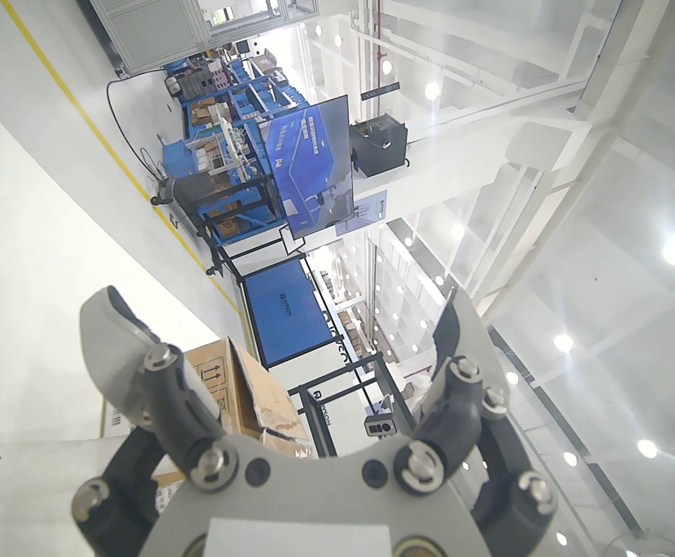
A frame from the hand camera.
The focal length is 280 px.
Q1. What depth does the camera see the surface at <245, 292> at in m?
A1. roughly 4.03 meters

Q2. Report the depth value at the surface at <142, 37>. Measure in m.
A2. roughly 2.18 meters

Q3. Estimate the distance between the camera and the surface at <500, 8>. Measure in m.
A3. roughly 3.30 meters

Q4. depth of the surface at <178, 169>
Measure in m.
A4. roughly 2.87 meters

